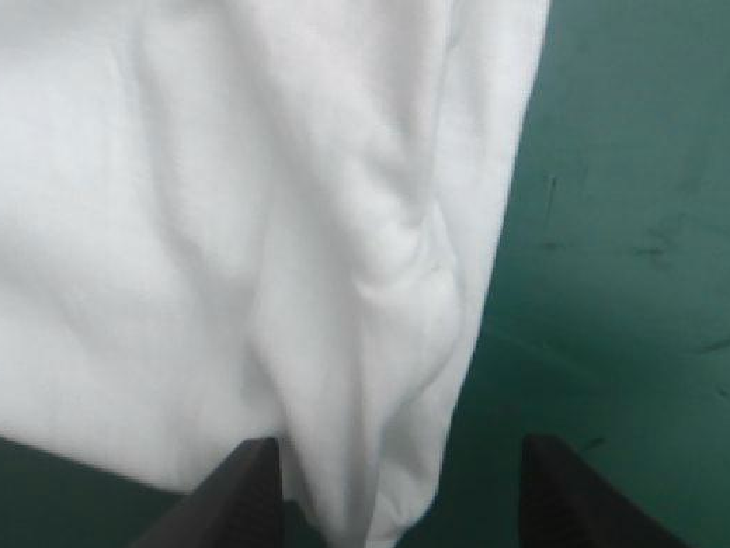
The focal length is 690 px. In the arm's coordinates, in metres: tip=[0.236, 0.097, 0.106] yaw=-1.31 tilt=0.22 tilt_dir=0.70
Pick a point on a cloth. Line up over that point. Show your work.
Cloth: at (219, 211)
Going straight down, the gripper lands at: (400, 446)
Offset right in the image ≈ -0.037 m
Offset up in the image ≈ 0.046 m
Image right, in the arm's axes = (cos(yaw), sin(yaw)) = (cos(-1.31), sin(-1.31)) = (0.258, -0.966)
Image up, in the arm's axes = (-sin(yaw), cos(yaw)) = (0.966, 0.258)
Move = offset right · image right + offset up · image up = -0.037 · (0.258, -0.966) + 0.046 · (0.966, 0.258) = (0.035, 0.048) m
New position = tip + move = (0.236, 0.097) + (0.035, 0.048) = (0.271, 0.145) m
Distance to move = √(0.035² + 0.048²) = 0.059 m
Lined up to begin with (within 0.02 m)? 0.059 ≥ 0.02, so no
